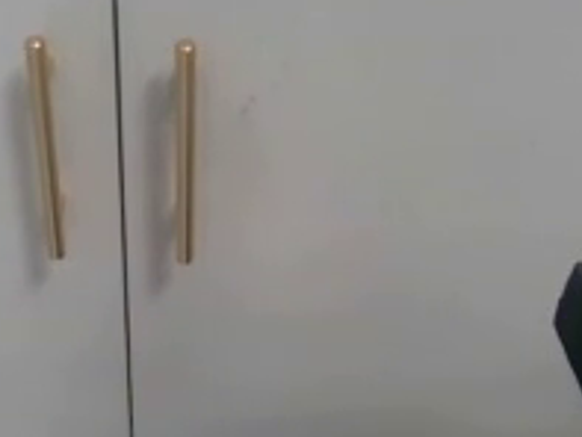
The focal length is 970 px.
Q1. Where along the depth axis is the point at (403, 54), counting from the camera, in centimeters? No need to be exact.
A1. ~57 centimeters

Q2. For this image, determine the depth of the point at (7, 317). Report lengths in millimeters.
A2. ~678 millimeters

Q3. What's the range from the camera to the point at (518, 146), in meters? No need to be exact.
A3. ~0.62 meters

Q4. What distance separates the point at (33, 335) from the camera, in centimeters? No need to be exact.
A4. ~69 centimeters

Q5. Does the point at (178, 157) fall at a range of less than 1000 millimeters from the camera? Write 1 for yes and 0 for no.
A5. 1

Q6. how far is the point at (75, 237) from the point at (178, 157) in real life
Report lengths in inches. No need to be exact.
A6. ~5 inches

